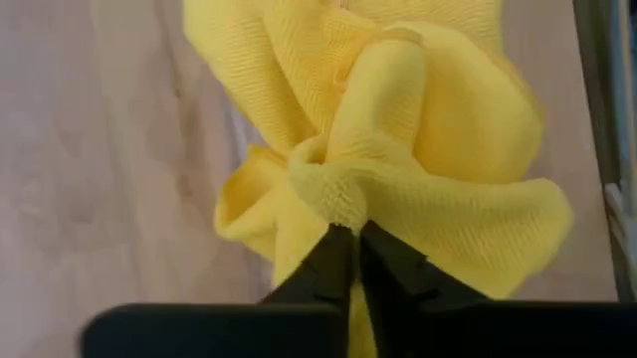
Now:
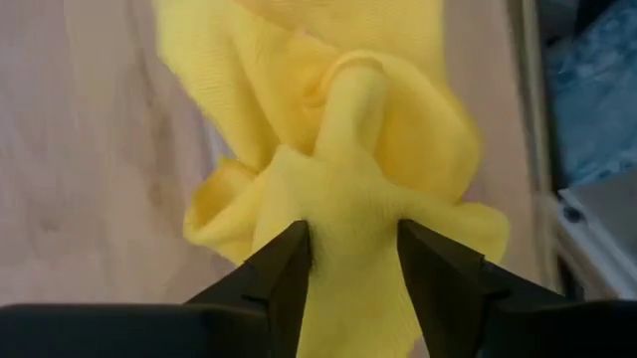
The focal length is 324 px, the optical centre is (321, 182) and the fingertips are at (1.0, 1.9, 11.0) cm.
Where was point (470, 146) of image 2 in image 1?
[531, 126]
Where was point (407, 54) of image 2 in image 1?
[456, 19]
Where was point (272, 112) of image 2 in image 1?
[303, 96]
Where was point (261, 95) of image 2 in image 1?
[291, 78]
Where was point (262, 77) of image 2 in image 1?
[291, 57]
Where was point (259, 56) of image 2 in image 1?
[289, 34]
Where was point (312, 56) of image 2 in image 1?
[346, 32]
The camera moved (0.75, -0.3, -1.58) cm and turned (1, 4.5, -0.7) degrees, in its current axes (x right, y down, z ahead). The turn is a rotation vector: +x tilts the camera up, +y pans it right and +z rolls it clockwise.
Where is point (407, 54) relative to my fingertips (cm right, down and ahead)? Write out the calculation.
In image 1: (456, 19)
Lens distortion: small
With the camera's turn undone = (456, 19) rotated by (-1, -4.5, 0.7) degrees = (428, 32)
Parallax in y = 32 - 54 = -22 px
Pixels from centre = 32 - 182 = -150 px
Depth = (focal length * move down - pixels from centre * move ahead) / parallax = (324 * (-0.3) - (-150) * (-1.58)) / (-22) = (-97.2 - 237) / (-22) = -334.2 / (-22) = 15.2 cm
Right of the camera = (x - centre x) * depth / focal length = (407 - 321) * 15.2 / 324 = 4.0 cm
Down from the camera = (y - centre y) * depth / focal length = (54 - 182) * 15.2 / 324 = -6.0 cm
Offset = (right, down, depth) - fingertips = (4.0, -6.0, 15.2) - (1.0, 1.9, 11.0) = (3.0, -7.9, 4.2) cm
Would closing now pinch that exact spot? no
